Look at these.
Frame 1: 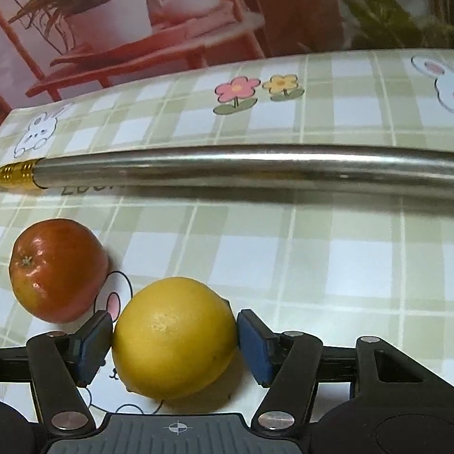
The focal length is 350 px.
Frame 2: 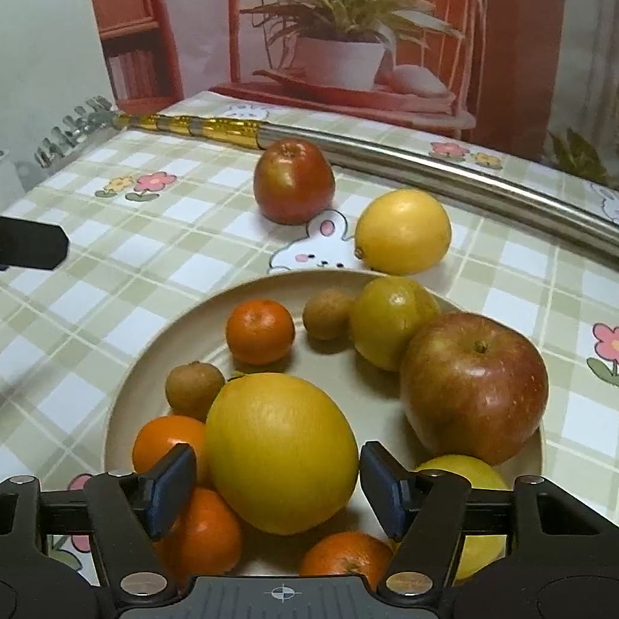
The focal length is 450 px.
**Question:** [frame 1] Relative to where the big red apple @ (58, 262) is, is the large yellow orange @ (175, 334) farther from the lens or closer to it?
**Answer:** closer

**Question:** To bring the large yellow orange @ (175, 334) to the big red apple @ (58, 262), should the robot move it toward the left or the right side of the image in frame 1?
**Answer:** left

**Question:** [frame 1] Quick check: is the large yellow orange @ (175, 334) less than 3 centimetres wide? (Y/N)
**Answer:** N

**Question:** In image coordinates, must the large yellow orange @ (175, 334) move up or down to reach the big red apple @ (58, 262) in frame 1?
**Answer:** up

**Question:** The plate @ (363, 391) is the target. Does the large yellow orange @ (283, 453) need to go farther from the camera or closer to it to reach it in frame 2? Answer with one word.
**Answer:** farther

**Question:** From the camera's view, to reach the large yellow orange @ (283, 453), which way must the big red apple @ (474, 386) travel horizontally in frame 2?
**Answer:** left

